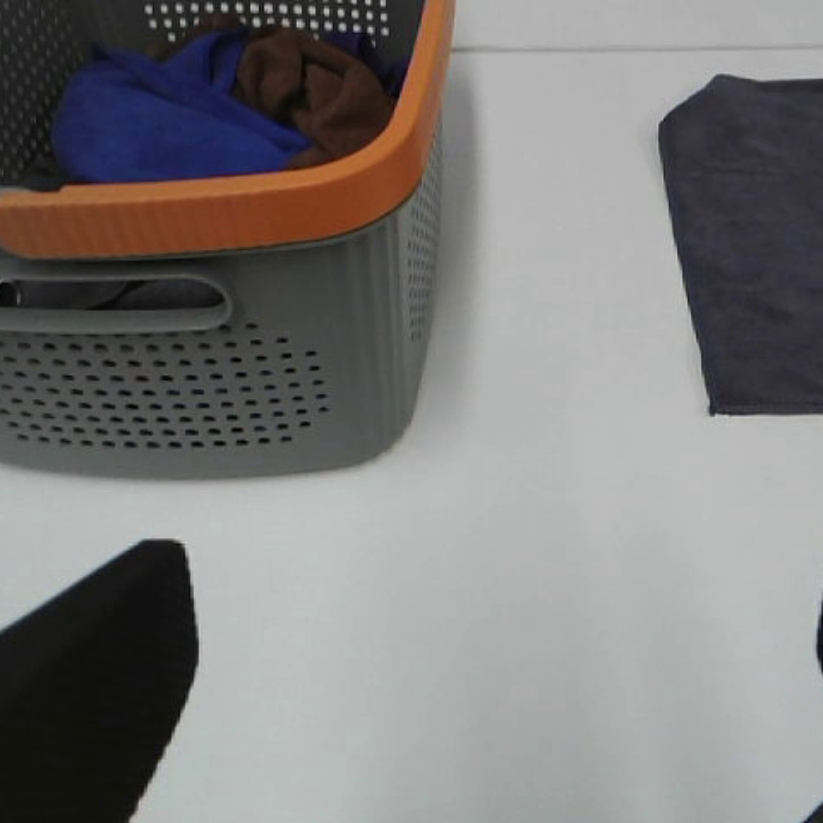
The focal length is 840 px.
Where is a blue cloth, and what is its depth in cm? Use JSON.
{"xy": [139, 119], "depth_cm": 51.5}
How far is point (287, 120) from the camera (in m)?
0.549
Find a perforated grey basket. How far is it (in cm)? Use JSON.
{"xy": [292, 376], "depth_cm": 37.1}
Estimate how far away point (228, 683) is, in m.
0.372
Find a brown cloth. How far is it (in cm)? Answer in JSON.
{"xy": [295, 78], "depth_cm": 54.5}
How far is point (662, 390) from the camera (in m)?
0.484
